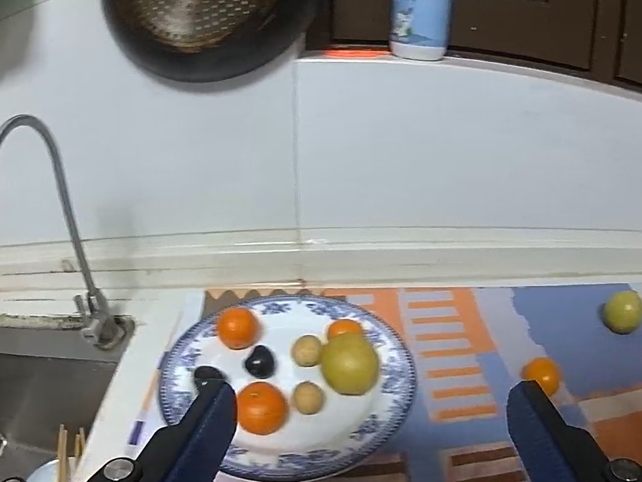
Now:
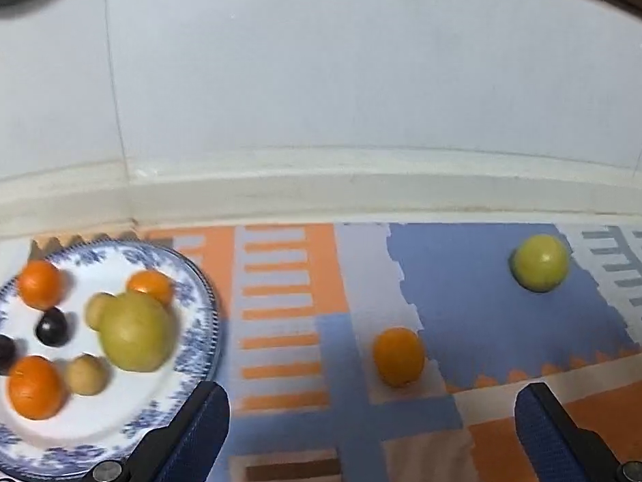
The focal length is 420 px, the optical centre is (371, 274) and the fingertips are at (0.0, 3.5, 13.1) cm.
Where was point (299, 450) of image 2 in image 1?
[486, 443]
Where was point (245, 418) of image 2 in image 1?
[441, 424]
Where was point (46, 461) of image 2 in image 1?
[283, 465]
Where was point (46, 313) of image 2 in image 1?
[255, 350]
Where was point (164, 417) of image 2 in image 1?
[385, 424]
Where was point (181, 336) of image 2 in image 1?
[381, 368]
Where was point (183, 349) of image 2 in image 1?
[385, 377]
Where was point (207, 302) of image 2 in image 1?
[397, 343]
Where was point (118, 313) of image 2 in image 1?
[343, 348]
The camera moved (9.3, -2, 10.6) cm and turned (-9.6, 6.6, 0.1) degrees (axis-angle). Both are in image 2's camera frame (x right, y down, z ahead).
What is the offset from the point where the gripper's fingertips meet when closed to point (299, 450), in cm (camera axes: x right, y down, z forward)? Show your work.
In image 1: (486, 443)
Lens distortion: too large to triangulate
Estimated depth ~ 21.7 cm
Right of the camera ~ -4.0 cm
Down from the camera ~ 9.8 cm
From the fingertips = (right, down, depth) - fingertips = (-4.0, 9.8, 21.7) - (0.0, 3.5, 13.1) = (-4.0, 6.3, 8.6) cm
If I closed now, would that point be between the fingertips? no
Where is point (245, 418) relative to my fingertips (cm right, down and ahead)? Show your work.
In image 1: (441, 424)
Lens distortion: too large to triangulate
Estimated depth ~ 22.8 cm
Right of the camera ~ -7.4 cm
Down from the camera ~ 8.4 cm
From the fingertips = (right, down, depth) - fingertips = (-7.4, 8.4, 22.8) - (0.0, 3.5, 13.1) = (-7.4, 4.9, 9.7) cm
If I closed now, would that point be between the fingertips? no
